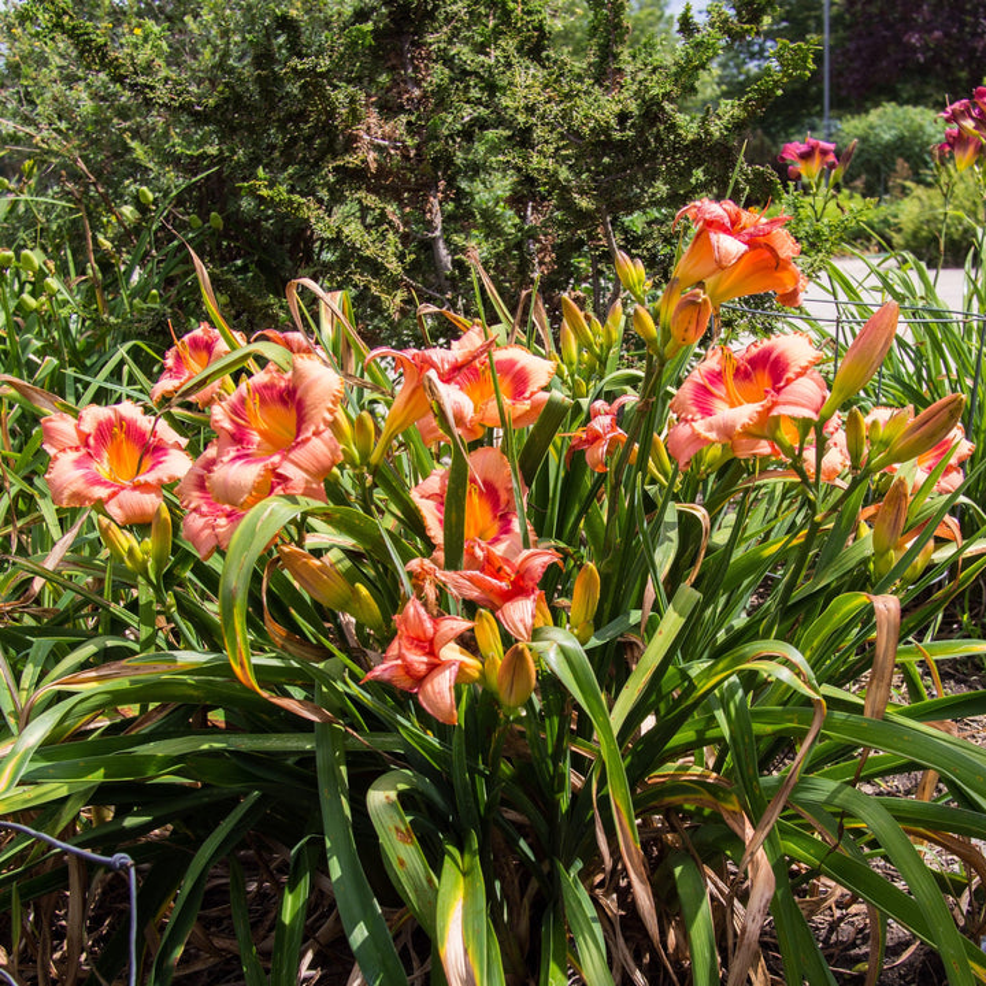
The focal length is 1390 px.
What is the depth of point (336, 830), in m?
1.066
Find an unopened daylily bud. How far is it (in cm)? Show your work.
Location: (863, 358)
Endpoints: (823, 419), (896, 303)
Apparent size = sqrt((896 - 823)^2 + (419 - 303)^2) = 137 px
Real size: about 10.7 cm
Depth = focal length * real size / apparent size = 1390 * 10.7 / 137 = 108.6 cm
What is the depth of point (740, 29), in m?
1.961
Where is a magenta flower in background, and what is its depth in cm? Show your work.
Location: (808, 159)
Endpoints: (779, 160), (837, 158)
Apparent size = sqrt((837 - 779)^2 + (160 - 158)^2) = 58 px
Real size: about 11.1 cm
Depth = focal length * real size / apparent size = 1390 * 11.1 / 58 = 266.0 cm
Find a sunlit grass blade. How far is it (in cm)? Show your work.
Location: (351, 866)
Endpoints: (318, 723), (381, 983)
Apparent size = sqrt((381 - 318)^2 + (983 - 723)^2) = 268 px
Real size: about 20.1 cm
Depth = focal length * real size / apparent size = 1390 * 20.1 / 268 = 104.3 cm
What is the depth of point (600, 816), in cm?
115.0
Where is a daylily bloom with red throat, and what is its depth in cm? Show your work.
Location: (747, 397)
Endpoints: (667, 438), (820, 358)
Apparent size = sqrt((820 - 667)^2 + (438 - 358)^2) = 173 px
Real size: about 14.0 cm
Depth = focal length * real size / apparent size = 1390 * 14.0 / 173 = 112.5 cm
